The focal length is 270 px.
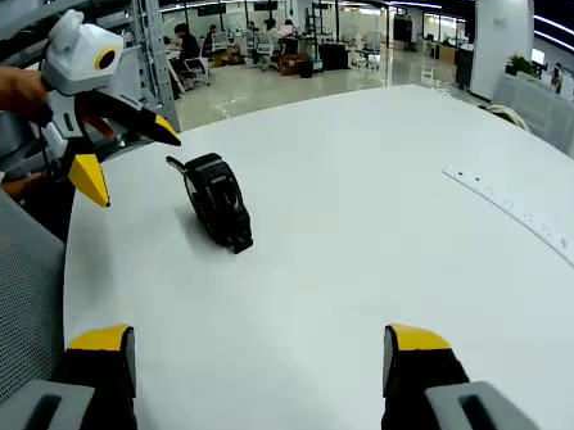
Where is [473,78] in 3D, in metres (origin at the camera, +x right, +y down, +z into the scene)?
(3.495, -2.391, 3.639)

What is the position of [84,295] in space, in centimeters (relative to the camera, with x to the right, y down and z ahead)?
(-22.3, 9.5, 23.2)

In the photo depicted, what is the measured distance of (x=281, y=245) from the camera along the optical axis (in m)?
0.29

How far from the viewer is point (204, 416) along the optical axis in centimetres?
15.5

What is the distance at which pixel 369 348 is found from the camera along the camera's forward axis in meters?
0.20

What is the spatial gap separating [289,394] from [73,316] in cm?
23.2

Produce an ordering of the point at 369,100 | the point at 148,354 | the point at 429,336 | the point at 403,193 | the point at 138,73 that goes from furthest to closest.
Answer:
the point at 138,73, the point at 369,100, the point at 403,193, the point at 148,354, the point at 429,336

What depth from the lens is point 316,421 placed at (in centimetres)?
15.5

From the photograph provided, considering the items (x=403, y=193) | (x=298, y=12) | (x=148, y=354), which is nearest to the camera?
(x=148, y=354)

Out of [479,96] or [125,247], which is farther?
[479,96]

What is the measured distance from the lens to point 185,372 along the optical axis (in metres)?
0.18

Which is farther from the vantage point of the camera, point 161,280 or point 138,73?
point 138,73

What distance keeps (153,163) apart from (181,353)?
378mm

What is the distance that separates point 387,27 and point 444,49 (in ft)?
4.67

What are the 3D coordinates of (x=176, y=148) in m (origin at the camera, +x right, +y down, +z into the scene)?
(-0.221, -0.134, 0.502)

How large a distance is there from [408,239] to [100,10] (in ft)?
4.76

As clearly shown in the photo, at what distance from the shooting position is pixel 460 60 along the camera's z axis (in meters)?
3.82

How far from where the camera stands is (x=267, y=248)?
29.3cm

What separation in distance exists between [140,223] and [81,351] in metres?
0.29

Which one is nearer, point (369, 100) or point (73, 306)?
point (73, 306)

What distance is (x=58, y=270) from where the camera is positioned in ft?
0.89

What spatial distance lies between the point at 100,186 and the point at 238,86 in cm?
408.7

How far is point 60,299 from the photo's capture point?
0.815ft
